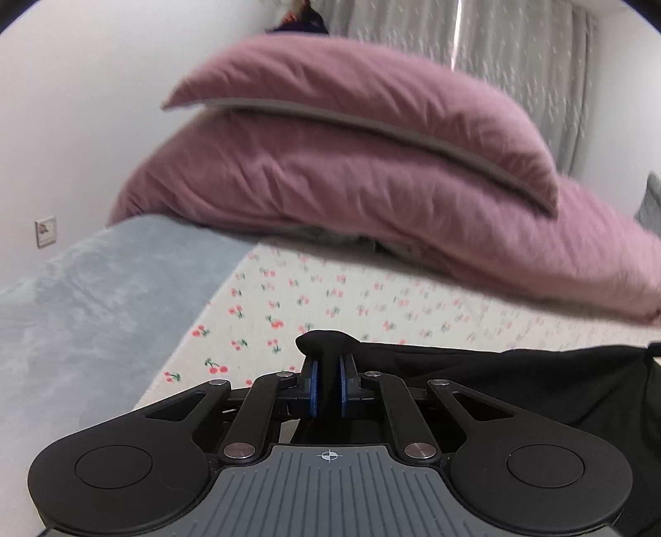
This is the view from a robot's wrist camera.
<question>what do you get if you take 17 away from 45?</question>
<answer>it's 28</answer>
<question>From where the camera stands, is the grey blanket near column 95, row 298 or the folded pink duvet near column 372, row 178 closer?</question>
<answer>It's the grey blanket.</answer>
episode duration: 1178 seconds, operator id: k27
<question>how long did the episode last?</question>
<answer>the episode lasted 1178 seconds.</answer>
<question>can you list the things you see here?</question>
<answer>there's a black gripper holding some black fabric, a patterned sheet, a grey cover, puffy pink bedding, a curtain and a wall socket or switch.</answer>
<question>Is the cherry-print bed sheet near column 331, row 293 out past 80cm from the camera? Reply YES or NO.</question>
<answer>NO</answer>
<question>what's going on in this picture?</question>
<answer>a gripper is pinching a piece of black fabric over a bed with pink bedding piled up on it, with a curtain in the background.</answer>
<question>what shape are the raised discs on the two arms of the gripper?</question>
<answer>they're round, like flat circles.</answer>
<question>Give me the range from the camera to the point at column 529, row 342. In centimetres, please.</question>
<answer>Looks like 33cm.</answer>
